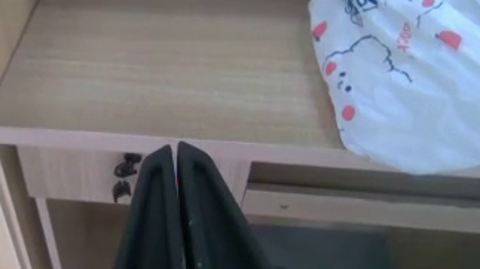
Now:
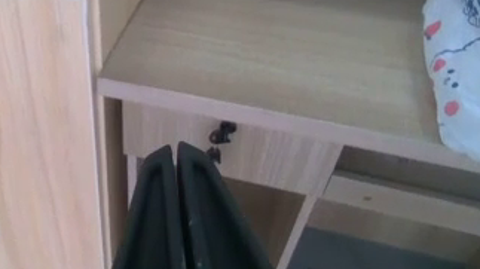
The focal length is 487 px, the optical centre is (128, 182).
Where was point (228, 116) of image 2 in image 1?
[130, 148]
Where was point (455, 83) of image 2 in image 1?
[348, 87]
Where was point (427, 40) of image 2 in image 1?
[316, 42]
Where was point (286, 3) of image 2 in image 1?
[176, 15]
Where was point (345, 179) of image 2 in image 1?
[259, 191]
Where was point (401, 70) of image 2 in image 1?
[297, 74]
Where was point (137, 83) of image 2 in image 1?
[28, 126]
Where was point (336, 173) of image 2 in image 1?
[250, 187]
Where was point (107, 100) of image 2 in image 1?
[0, 147]
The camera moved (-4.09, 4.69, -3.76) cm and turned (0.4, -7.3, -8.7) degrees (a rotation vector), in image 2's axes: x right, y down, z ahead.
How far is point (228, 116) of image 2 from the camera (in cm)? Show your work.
In image 1: (130, 148)
Lens distortion: small
Without the rotation = (130, 148) rotated by (-0.4, 7.3, 8.7) degrees = (197, 157)
Disparity in y = 157 - 116 = 41 px
Pixels from centre = 157 - 182 = -25 px
Depth = (focal length × move down - pixels from centre × move ahead) / disparity = (487 × 4.69 - (-25) × (-3.76)) / 41 = (2284.03 - 94) / 41 = 2190.03 / 41 = 53.4 cm
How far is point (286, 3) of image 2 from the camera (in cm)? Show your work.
In image 1: (176, 15)
Lens distortion: small
Without the rotation = (176, 15) rotated by (-0.4, 7.3, 8.7) degrees = (265, 29)
Disparity in y = 29 - 3 = 26 px
Pixels from centre = 29 - 182 = -153 px
Depth = (focal length × move down - pixels from centre × move ahead) / disparity = (487 × 4.69 - (-153) × (-3.76)) / 26 = (2284.03 - 575.28) / 26 = 1708.75 / 26 = 65.7 cm
